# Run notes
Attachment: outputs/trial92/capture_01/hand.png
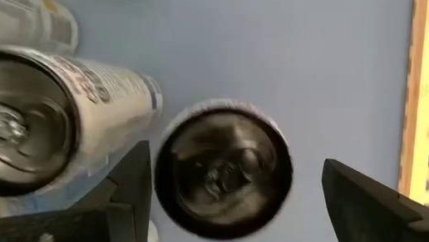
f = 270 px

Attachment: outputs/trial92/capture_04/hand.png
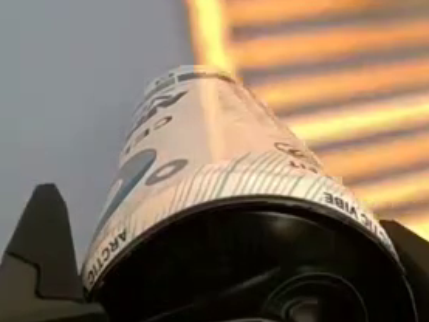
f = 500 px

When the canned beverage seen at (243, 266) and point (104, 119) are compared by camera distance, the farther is point (104, 119).
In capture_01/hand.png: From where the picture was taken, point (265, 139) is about 97 millimetres away.
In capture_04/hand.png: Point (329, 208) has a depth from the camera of 78 millimetres.
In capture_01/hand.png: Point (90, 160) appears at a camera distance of 110 millimetres.
